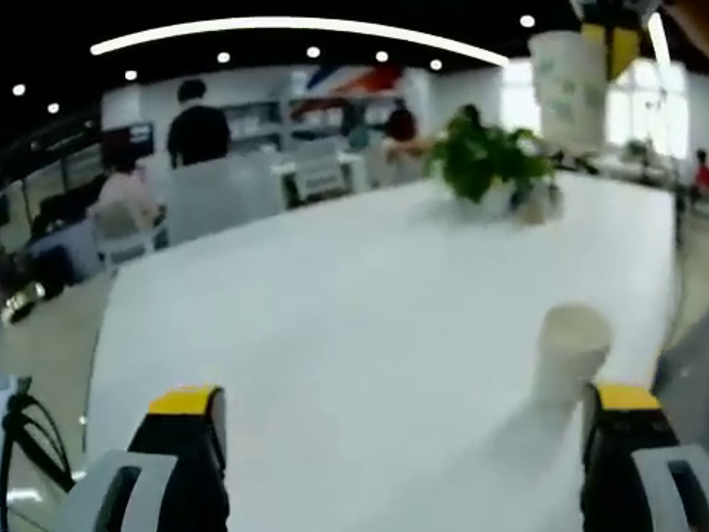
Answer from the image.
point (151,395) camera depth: 13.5 inches
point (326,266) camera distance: 26.9 inches
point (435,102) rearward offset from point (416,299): 231.9 inches
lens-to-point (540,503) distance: 6.7 inches
